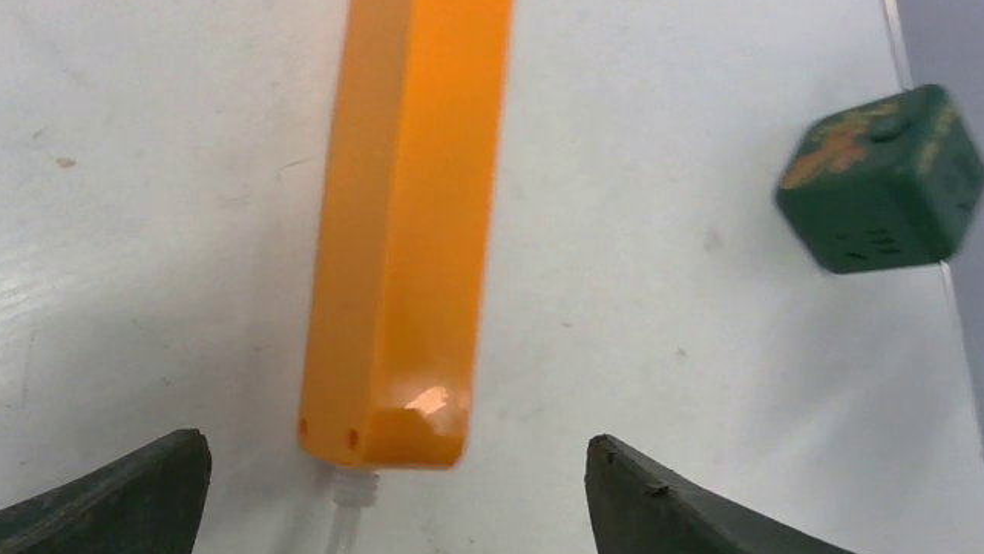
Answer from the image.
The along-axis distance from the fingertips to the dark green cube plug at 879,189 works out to 15.1cm.
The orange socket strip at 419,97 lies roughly 8.8cm from the fingertips.
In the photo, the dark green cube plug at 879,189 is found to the right of the gripper.
